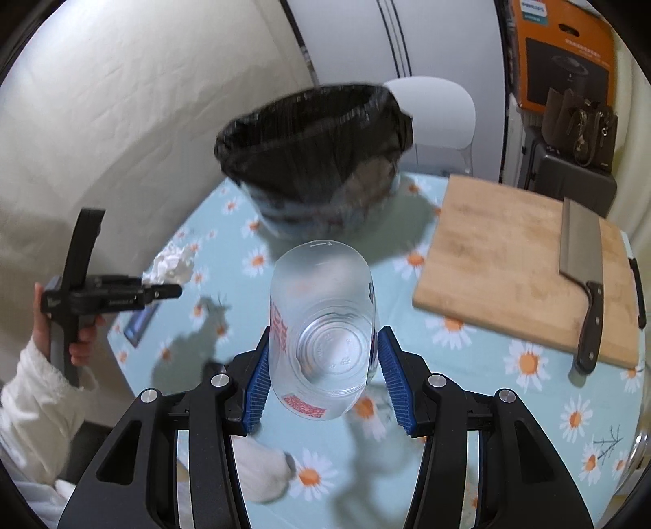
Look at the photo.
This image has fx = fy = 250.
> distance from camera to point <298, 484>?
192mm or so.
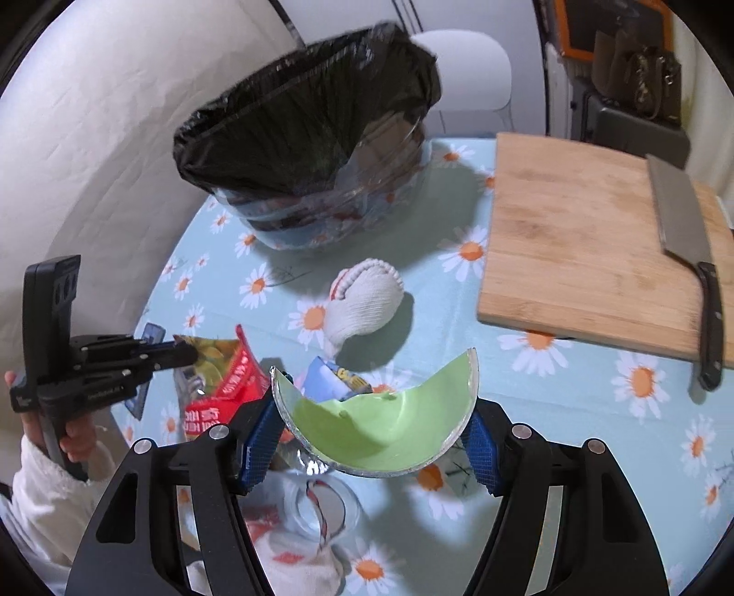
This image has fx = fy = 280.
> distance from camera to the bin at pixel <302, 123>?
151mm or so.
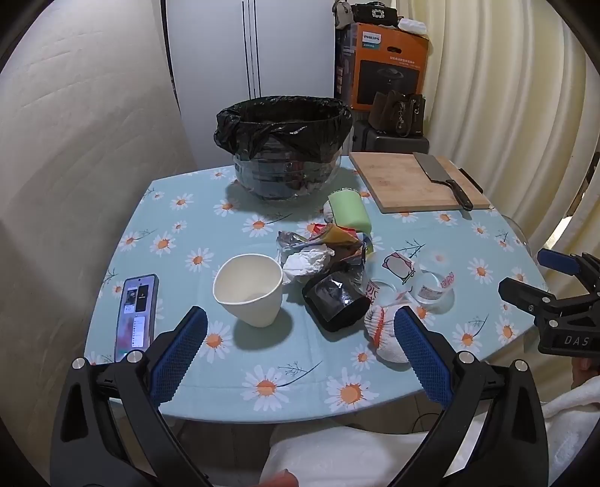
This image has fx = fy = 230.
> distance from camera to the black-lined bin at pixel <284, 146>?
345mm or so.
